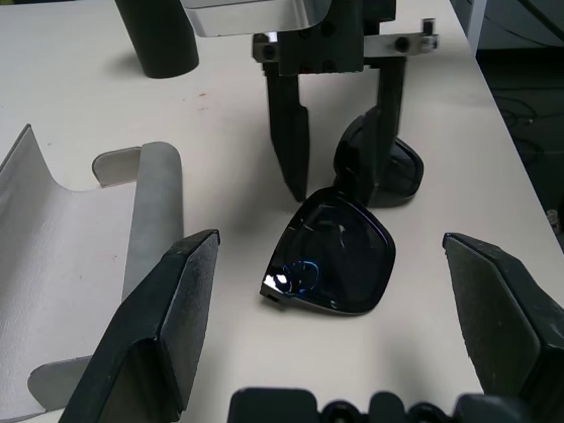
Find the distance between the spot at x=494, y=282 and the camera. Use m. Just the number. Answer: 0.087
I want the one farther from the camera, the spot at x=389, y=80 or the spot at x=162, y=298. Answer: spot at x=389, y=80
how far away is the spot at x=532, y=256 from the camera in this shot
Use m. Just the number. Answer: 0.179
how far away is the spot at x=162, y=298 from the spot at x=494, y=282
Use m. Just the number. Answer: 0.073
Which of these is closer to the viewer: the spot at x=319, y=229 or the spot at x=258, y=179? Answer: spot at x=319, y=229
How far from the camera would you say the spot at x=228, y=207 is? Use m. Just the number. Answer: 0.235
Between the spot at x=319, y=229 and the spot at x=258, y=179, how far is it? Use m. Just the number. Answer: 0.076
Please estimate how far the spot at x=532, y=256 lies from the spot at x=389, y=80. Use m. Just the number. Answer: 0.105
